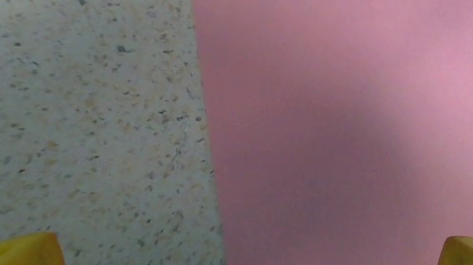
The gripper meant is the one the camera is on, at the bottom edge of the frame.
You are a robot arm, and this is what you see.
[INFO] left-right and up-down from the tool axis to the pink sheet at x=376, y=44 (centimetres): 5 right, 3 up
